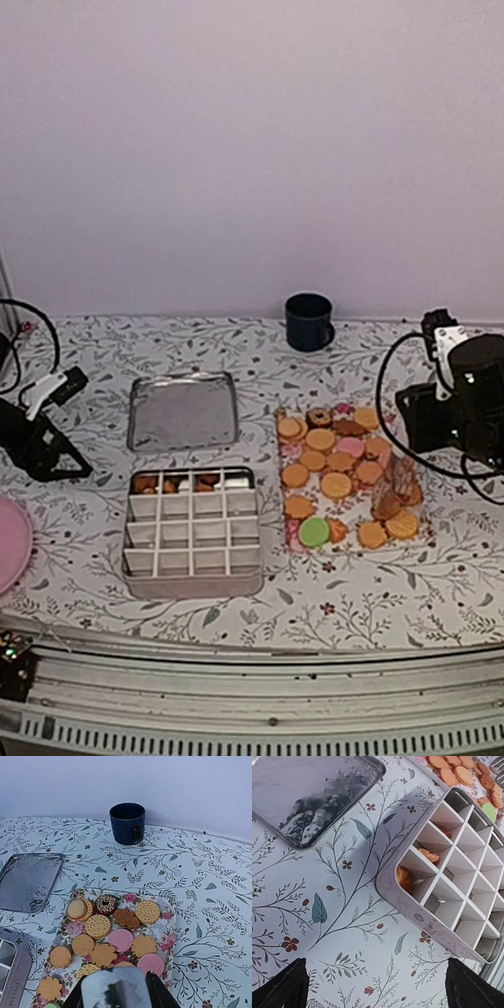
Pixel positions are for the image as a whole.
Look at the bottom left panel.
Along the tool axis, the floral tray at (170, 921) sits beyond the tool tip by 21 cm.
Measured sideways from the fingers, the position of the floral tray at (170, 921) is 10 cm right.
